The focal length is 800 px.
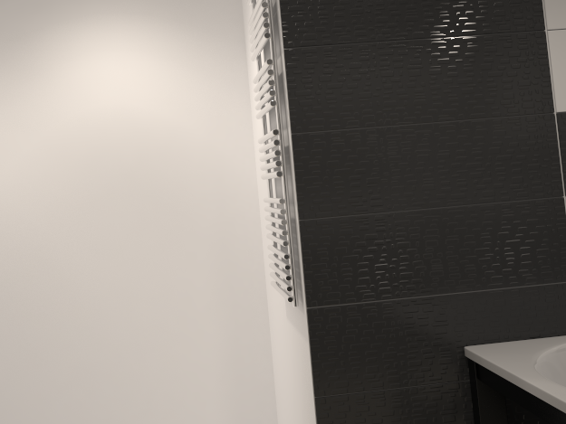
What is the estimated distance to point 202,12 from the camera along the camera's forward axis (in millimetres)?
3717

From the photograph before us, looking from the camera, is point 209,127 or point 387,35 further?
point 209,127

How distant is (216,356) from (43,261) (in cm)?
90

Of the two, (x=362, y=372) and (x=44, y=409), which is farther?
(x=44, y=409)

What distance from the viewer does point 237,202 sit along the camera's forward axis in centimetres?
376

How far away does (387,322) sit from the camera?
2642 millimetres

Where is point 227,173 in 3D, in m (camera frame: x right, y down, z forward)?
(-0.26, -0.18, 3.75)

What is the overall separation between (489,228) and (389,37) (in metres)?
0.71

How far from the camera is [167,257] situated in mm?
3726

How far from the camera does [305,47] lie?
259 cm

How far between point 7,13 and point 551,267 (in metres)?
2.57

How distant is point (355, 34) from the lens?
2.61 metres

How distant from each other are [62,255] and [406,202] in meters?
1.75

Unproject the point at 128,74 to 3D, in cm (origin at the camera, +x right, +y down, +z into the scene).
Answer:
(-72, -64, 368)

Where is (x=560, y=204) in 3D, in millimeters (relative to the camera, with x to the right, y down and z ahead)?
(915, -27, 2709)

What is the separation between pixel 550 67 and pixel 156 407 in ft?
7.43

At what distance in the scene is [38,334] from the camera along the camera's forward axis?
3.66 meters

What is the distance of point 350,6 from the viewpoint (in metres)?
2.60

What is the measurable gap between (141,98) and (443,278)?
68.1 inches

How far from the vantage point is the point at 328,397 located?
8.60 feet

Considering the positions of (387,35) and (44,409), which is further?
(44,409)
